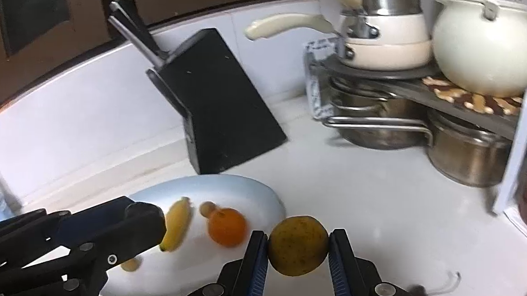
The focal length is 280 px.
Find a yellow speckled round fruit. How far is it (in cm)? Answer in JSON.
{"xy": [299, 240], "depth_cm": 11.2}
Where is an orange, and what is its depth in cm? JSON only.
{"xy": [226, 225], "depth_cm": 30.8}
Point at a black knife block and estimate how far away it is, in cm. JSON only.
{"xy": [229, 124], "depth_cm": 43.4}
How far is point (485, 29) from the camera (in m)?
0.241
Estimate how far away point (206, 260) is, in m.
0.307
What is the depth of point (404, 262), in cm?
27.5
